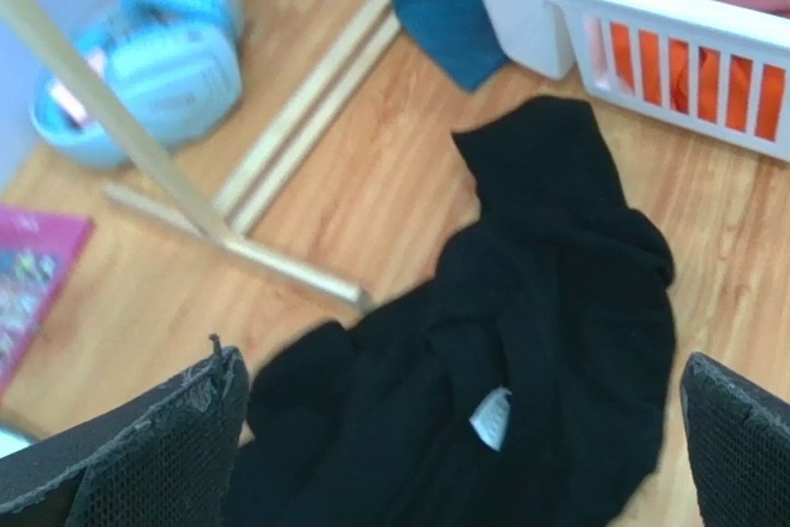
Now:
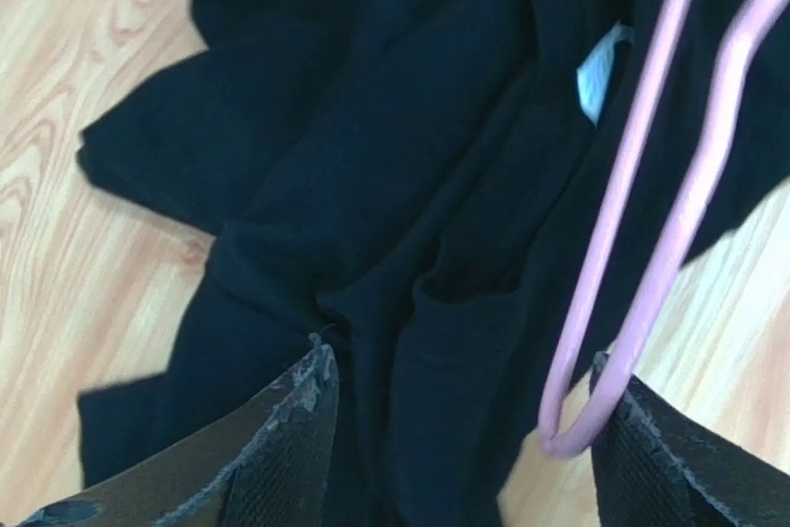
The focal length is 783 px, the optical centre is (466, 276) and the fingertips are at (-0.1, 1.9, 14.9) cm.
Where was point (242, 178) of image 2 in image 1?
[268, 518]
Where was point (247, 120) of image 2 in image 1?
[274, 481]
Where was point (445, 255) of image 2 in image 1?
out of view
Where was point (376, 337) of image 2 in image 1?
out of view
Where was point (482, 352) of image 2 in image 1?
out of view
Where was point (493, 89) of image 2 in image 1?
[427, 438]
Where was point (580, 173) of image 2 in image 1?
[482, 483]
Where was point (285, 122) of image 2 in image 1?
[296, 476]
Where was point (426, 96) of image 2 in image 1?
[383, 449]
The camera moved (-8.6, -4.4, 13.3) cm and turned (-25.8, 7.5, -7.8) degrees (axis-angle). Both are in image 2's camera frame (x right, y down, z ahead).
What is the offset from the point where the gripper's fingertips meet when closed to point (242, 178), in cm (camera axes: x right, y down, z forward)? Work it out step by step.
In image 1: (268, 518)
Lens distortion: small
Without the rotation = (268, 518) rotated by (25.8, -7.5, 7.8) degrees = (153, 124)
Shift in x = 153 - 242 = -89 px
Pixels from centre = 153 - 466 = -313 px
Depth = (focal length * move right - pixels from centre * move ahead) / shift = (783 * (-8.6) - (-313) * 13.3) / (-89) = (-6733.8 - (-4162.9)) / (-89) = -2570.9 / (-89) = 28.9 cm
Right of the camera = (x - centre x) * depth / focal length = (242 - 466) * 28.9 / 783 = -8.3 cm
Down from the camera = (y - centre y) * depth / focal length = (178 - 276) * 28.9 / 783 = -3.6 cm
From the fingertips = (right, down, depth) - fingertips = (-8.3, -3.6, 28.9) - (-0.1, 1.9, 14.9) = (-8.2, -5.5, 14.0) cm
Is that point where the fingertips would close? no
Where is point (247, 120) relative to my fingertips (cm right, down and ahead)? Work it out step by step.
In image 1: (274, 481)
Lens distortion: small
Without the rotation = (274, 481) rotated by (25.8, -7.5, 7.8) degrees = (159, 87)
Shift in x = 159 - 247 = -88 px
Pixels from centre = 159 - 466 = -307 px
Depth = (focal length * move right - pixels from centre * move ahead) / shift = (783 * (-8.6) - (-307) * 13.3) / (-88) = (-6733.8 - (-4083.1)) / (-88) = -2650.7 / (-88) = 30.1 cm
Right of the camera = (x - centre x) * depth / focal length = (247 - 466) * 30.1 / 783 = -8.4 cm
Down from the camera = (y - centre y) * depth / focal length = (120 - 276) * 30.1 / 783 = -6.0 cm
From the fingertips = (right, down, depth) - fingertips = (-8.4, -6.0, 30.1) - (-0.1, 1.9, 14.9) = (-8.3, -7.9, 15.2) cm
Is that point where the fingertips would close? no
